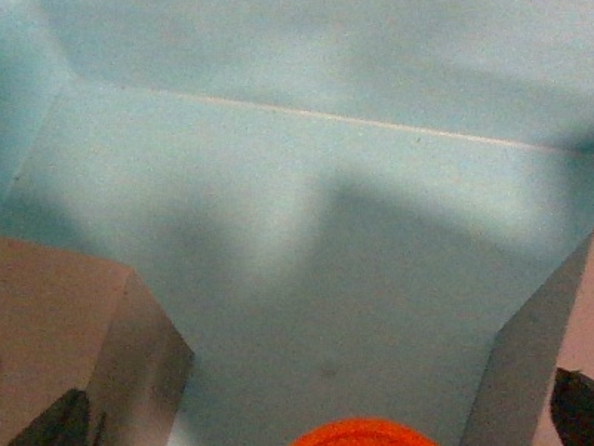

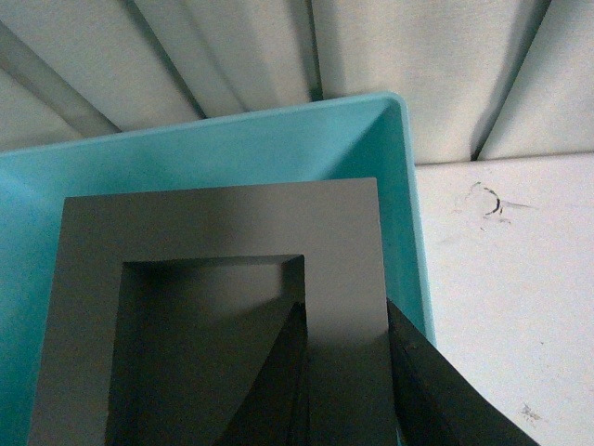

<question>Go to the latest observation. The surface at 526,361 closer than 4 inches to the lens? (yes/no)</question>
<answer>No</answer>
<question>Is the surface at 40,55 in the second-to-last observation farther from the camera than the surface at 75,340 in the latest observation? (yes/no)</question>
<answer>Yes</answer>
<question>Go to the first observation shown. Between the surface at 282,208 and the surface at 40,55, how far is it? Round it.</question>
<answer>Roughly 5 inches</answer>
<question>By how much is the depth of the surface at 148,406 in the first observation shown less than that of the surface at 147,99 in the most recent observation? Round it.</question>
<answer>3 inches</answer>
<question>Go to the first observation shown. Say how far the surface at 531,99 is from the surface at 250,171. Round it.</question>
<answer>Roughly 4 inches</answer>
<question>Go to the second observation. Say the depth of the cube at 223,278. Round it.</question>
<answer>Roughly 4 inches</answer>
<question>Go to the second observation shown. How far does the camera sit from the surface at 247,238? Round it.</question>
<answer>Roughly 4 inches</answer>
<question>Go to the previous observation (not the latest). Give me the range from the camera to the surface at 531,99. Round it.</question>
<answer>Roughly 9 inches</answer>
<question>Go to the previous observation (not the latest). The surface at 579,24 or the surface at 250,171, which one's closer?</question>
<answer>The surface at 579,24</answer>
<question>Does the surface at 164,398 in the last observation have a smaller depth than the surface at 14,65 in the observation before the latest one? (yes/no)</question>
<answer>Yes</answer>
